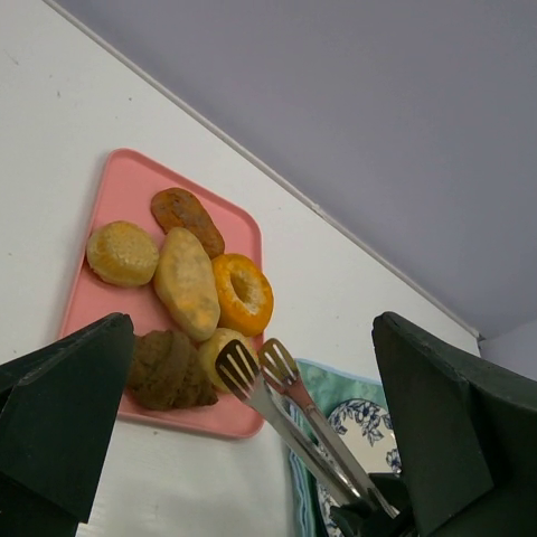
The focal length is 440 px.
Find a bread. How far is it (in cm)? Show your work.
Position in the image: (176, 207)
Endpoints: (163, 191), (213, 258)
Apparent span = sqrt((213 - 163)^2 + (258 - 191)^2) = 84 px
Physical span ≈ 9.4 cm
Distance = focal length * physical span / apparent span = 440 * 9.4 / 84 = 49.2 cm
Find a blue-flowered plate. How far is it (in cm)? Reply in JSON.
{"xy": [360, 422], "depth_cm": 55.0}
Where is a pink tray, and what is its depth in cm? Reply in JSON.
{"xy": [134, 178], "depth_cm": 50.1}
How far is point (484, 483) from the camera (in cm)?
7.5
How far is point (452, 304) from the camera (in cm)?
94.6
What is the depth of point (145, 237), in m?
0.42
